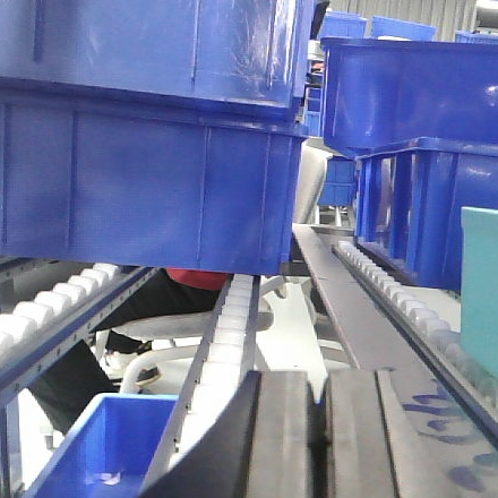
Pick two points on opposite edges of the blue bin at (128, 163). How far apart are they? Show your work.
True size ≈ 16.9 cm
Opposite edges: (118, 263), (135, 104)
Apparent size = √((135 - 118)² + (263 - 104)²) = 160 px
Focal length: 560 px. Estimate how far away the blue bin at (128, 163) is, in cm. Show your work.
Distance from the camera = focal length · true size / apparent size = 560 · 16.9 / 160 = 59.1 cm
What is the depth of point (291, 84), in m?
0.523
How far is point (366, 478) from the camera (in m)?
0.078
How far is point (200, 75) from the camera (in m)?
0.516
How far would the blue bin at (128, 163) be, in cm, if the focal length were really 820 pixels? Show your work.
Distance from the camera = focal length · true size / apparent size = 820 · 16.9 / 160 = 86.6 cm
